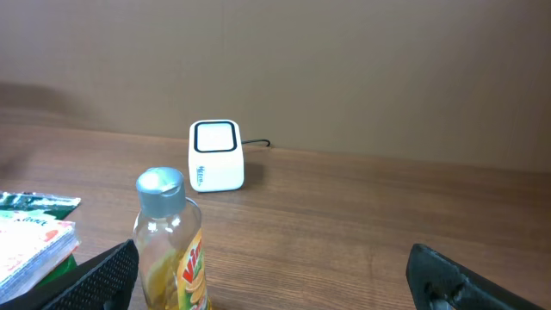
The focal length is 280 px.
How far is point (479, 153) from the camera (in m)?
0.579
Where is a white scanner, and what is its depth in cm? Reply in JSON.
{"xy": [217, 168], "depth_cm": 45.5}
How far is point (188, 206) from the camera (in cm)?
21.0
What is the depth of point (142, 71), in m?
0.623
